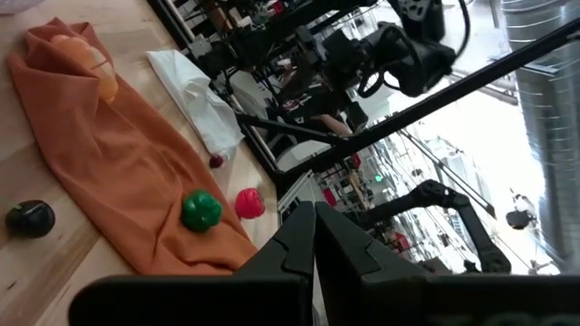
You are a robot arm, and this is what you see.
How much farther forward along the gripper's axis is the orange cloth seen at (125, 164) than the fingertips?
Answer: about 19.0 cm
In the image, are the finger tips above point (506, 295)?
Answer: yes
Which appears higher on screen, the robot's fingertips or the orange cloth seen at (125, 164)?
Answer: the orange cloth seen at (125, 164)
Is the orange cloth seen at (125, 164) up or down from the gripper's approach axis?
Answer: down
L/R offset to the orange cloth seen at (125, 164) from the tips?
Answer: left: 18.5 cm
